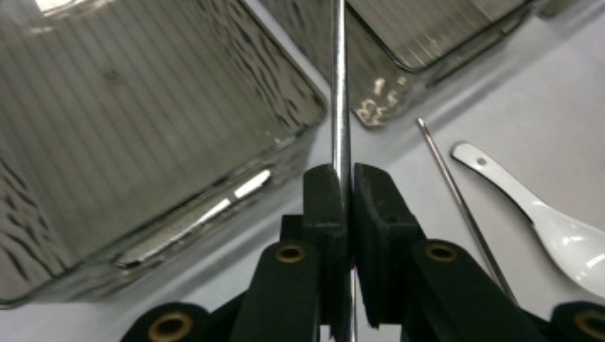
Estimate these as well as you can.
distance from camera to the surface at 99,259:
5.8 in
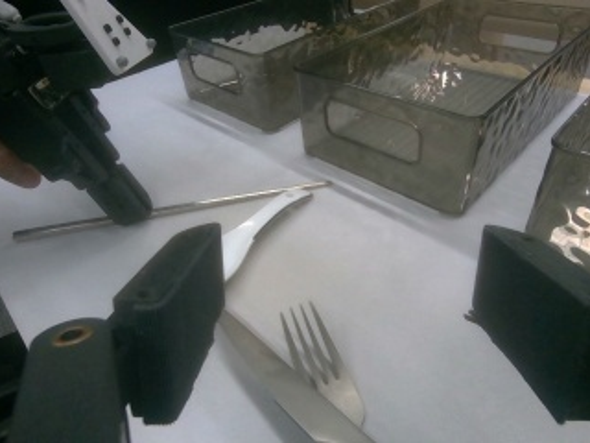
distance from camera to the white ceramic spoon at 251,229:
11.0 in
